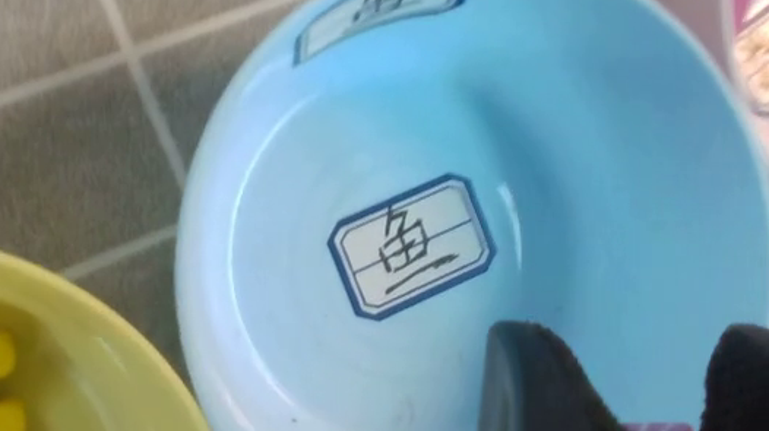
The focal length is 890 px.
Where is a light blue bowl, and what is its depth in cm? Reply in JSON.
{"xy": [565, 139], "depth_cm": 20.7}
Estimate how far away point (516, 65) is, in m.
0.20
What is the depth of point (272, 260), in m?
0.20
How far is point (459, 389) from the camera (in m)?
0.21
